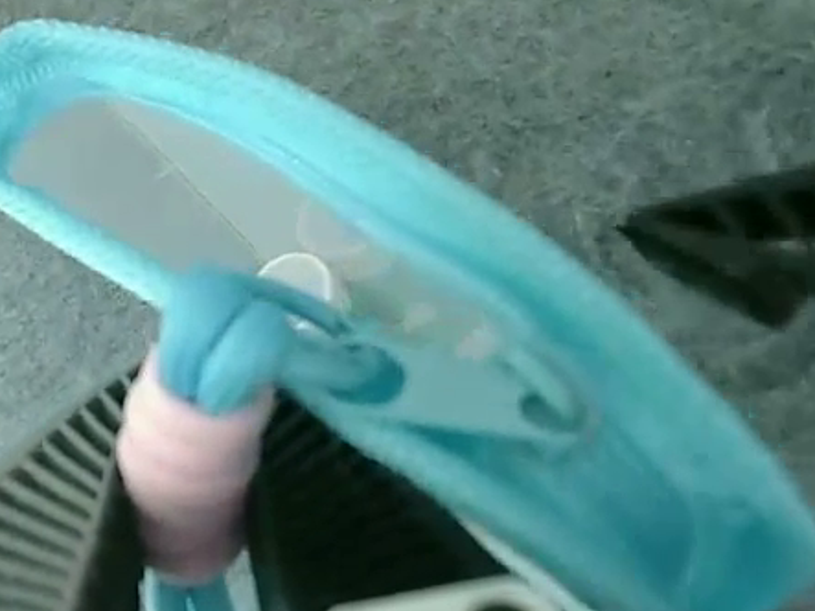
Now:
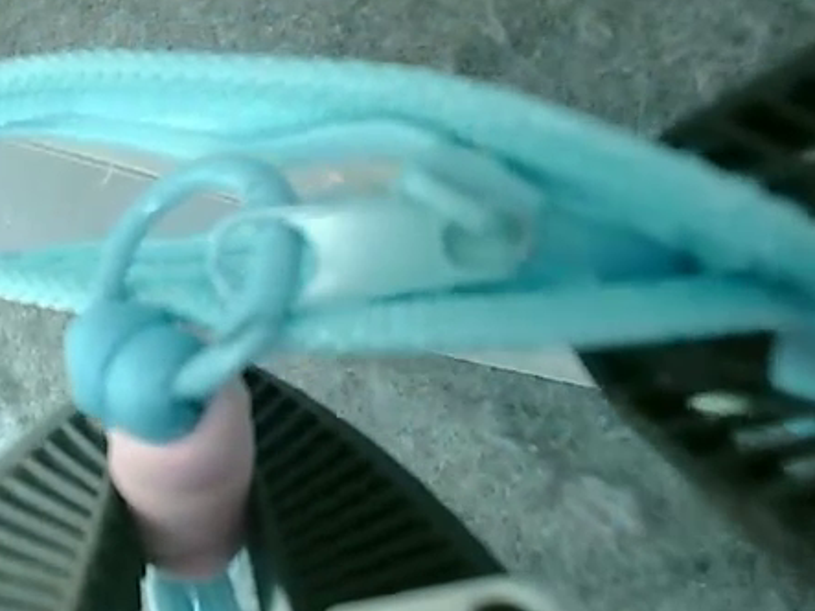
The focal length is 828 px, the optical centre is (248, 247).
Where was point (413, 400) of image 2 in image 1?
hidden
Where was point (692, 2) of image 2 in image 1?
[573, 150]
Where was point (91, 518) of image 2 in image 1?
on the gripper
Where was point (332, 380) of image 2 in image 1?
hidden
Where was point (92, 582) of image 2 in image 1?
on the gripper
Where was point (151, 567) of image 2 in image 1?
on the gripper
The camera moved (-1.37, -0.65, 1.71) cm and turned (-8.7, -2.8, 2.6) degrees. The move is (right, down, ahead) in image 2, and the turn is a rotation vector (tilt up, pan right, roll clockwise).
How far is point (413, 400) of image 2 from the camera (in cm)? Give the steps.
Same point in image 1: hidden, so can't triangulate
Depth ~ 27.7 cm
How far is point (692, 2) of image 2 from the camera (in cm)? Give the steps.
Same point in image 1: (573, 150)
Lens distortion: small
With the camera's turn undone = (573, 150) rotated by (8.7, 2.8, -2.6) degrees = (624, -1)
Shift in x = 624 - 692 = -68 px
Pixels from centre = 624 - 248 = 376 px
Depth = (focal length * move right - pixels from centre * move ahead) / shift = (828 * (-1.37) - 376 * 1.71) / (-68) = (-1134.36 - 642.96) / (-68) = -1777.32 / (-68) = 26.1 cm
